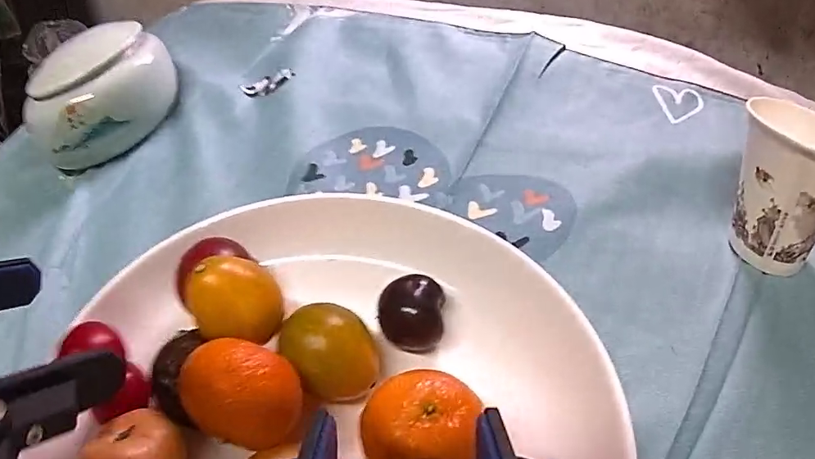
### How wide is the dark round fruit at (413, 303), so I know how far to open the claw?
A. 0.013 m
B. 0.111 m
C. 0.055 m
D. 0.027 m
D

### I'm trying to tell which is farther from the camera, the white plate at (518, 340) or the pale ceramic jar at (108, 84).
A. the white plate
B. the pale ceramic jar
B

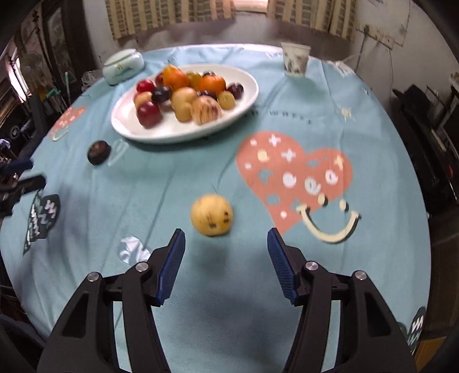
### How wide is the pale yellow round fruit at (211, 215), so I know how far to open the claw?
A. 0.038 m
B. 0.072 m
A

### I'm trying to tell which is farther from the camera, the red tomato at (144, 86) or the pale yellow round fruit at (211, 215).
A. the pale yellow round fruit
B. the red tomato
B

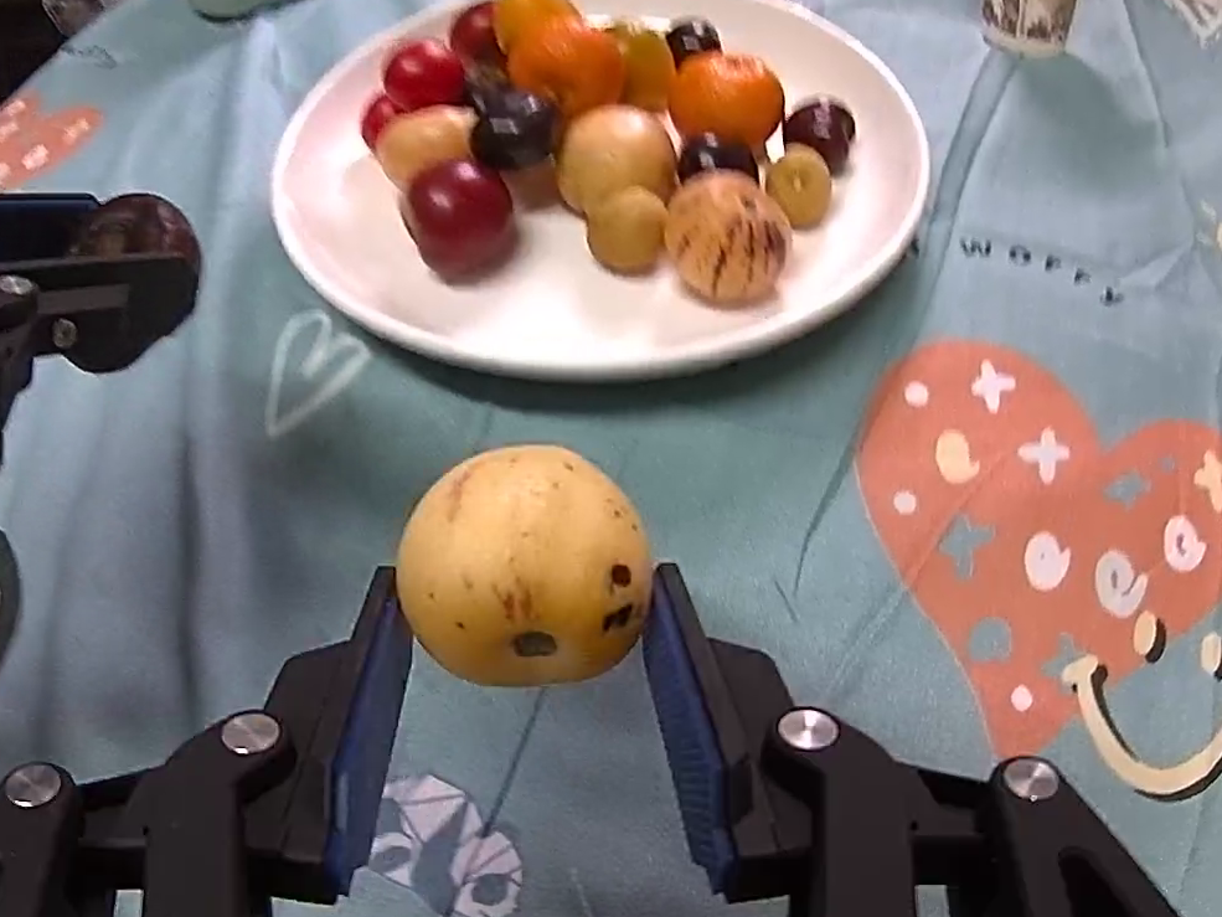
### How wide is the large yellow fruit at (525, 561), so I know how far to open the claw?
A. 0.022 m
B. 0.037 m
C. 0.008 m
D. 0.013 m
B

### I'm trying to tell which is farther from the camera, the red tomato at (421, 73) or the large yellow fruit at (525, 561).
A. the red tomato
B. the large yellow fruit
A

